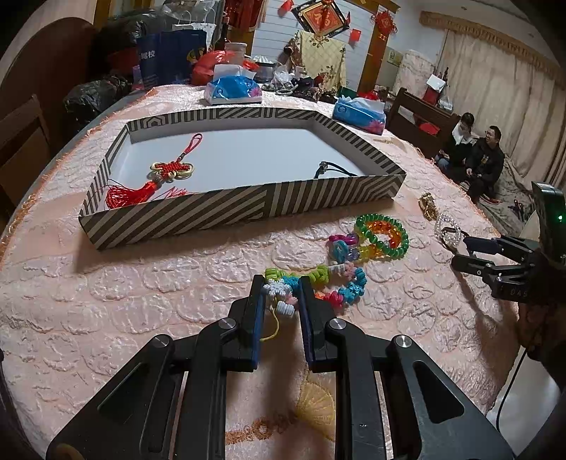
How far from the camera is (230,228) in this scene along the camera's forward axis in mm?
173

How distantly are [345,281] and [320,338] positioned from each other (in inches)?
3.34

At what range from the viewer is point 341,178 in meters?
0.18

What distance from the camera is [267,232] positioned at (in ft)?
0.58

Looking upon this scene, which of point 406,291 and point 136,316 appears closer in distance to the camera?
point 136,316

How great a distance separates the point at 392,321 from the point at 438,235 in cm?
15.6

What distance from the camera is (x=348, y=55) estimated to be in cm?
232.4

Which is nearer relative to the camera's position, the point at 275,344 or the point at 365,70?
the point at 275,344

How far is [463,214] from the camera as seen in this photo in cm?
27.9

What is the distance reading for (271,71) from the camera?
26.98 inches

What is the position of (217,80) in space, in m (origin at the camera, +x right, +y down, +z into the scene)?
(-0.153, -0.370, 0.425)

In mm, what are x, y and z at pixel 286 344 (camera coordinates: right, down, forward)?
(4, 66, 115)

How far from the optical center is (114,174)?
0.18m

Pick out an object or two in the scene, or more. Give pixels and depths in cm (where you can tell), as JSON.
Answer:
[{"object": "striped tray", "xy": [230, 209], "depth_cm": 15.9}, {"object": "multicolour plastic bead bracelet", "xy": [339, 283]}, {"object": "red knot tassel", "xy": [166, 173], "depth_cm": 19.8}, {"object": "green-and-orange bead bracelet", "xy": [383, 235]}]

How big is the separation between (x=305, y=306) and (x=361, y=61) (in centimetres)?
375.5

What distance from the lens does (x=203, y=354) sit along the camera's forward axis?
0.06 meters

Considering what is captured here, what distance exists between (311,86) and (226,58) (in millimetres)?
317

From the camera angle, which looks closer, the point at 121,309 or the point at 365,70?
the point at 121,309
